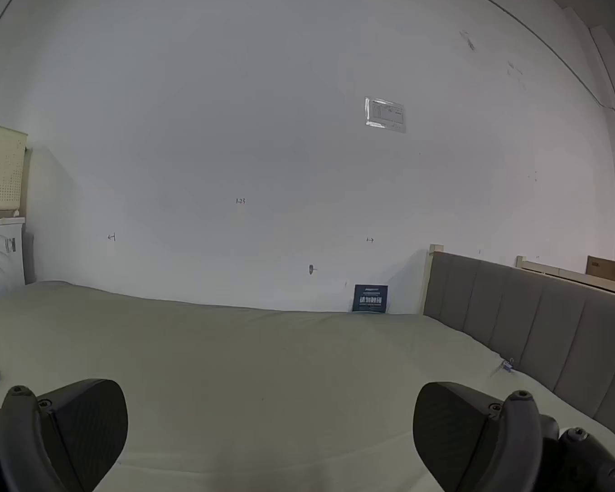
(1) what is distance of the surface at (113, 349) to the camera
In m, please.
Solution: That's 0.518 m.
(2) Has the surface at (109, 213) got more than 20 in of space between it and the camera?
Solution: yes
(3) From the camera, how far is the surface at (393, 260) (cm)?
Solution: I'd say 123.2 cm.
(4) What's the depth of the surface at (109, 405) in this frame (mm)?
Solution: 59 mm or so.
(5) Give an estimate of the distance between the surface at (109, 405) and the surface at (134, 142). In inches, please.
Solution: I get 51.9 in.
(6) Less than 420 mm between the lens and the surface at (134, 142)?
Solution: no
